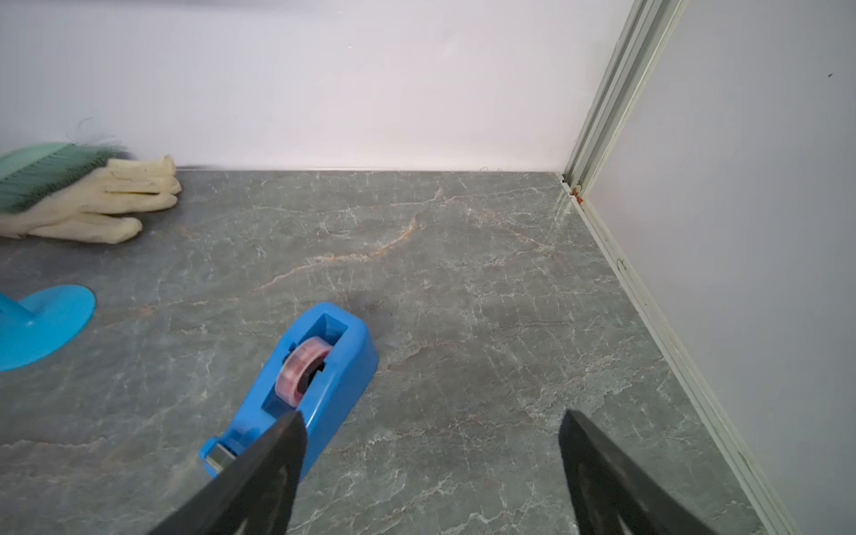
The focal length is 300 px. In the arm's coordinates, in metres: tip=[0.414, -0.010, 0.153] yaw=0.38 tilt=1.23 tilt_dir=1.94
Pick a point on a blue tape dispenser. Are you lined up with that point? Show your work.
Blue tape dispenser: at (314, 370)
Going straight down, the gripper lands at: (423, 502)
Gap right in the image ~ -0.074 m
Gap up in the image ~ 0.058 m
Image right, in the arm's axes = (cos(yaw), sin(yaw)) = (cos(0.38), sin(0.38)) = (0.929, 0.371)
Image up, in the arm's axes = (-sin(yaw), cos(yaw)) = (-0.371, 0.929)
Move = gap right * image right + gap up * image up = -0.074 * (0.929, 0.371) + 0.058 * (-0.371, 0.929) = (-0.090, 0.026) m
Target = tip + move = (0.414, -0.010) + (-0.090, 0.026) = (0.324, 0.016) m
Length of the move = sqrt((-0.090)**2 + 0.026**2) = 0.094 m
Lined up (within 0.02 m)? 0.094 >= 0.02, so no
